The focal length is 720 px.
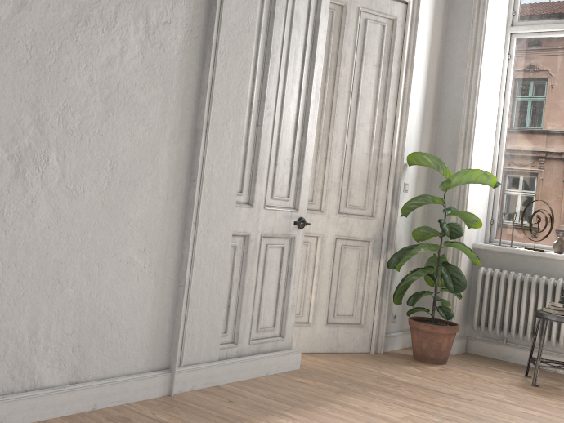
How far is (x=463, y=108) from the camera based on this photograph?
619 cm

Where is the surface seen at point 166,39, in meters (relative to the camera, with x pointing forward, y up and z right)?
(3.72, 0.90, -0.60)

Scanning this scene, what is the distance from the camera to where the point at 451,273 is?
18.6 feet

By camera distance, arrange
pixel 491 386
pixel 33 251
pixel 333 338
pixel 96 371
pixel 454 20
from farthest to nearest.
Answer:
pixel 454 20
pixel 333 338
pixel 491 386
pixel 96 371
pixel 33 251

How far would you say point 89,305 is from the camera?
3498 mm

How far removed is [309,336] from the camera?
552 cm

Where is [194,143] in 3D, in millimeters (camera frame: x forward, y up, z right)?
(3969, 376, -480)

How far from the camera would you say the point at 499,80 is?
650 centimetres

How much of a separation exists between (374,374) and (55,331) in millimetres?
2482

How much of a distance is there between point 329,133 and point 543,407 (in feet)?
7.82

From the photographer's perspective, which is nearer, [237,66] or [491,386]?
[237,66]

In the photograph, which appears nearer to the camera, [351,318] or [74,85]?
[74,85]

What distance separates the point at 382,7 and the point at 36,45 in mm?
3287

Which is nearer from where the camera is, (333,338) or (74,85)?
(74,85)

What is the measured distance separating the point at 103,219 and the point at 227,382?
55.5 inches

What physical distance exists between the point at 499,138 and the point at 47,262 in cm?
450

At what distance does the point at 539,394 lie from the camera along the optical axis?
5091mm

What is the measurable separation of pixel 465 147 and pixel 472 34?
3.16 ft

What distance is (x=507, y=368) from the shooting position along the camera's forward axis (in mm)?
5850

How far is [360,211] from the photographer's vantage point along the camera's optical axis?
18.7 feet

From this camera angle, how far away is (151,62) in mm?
3659

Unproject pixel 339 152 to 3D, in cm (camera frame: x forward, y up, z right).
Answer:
(555, 45, 44)

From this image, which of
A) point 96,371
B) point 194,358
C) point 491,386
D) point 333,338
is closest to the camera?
point 96,371
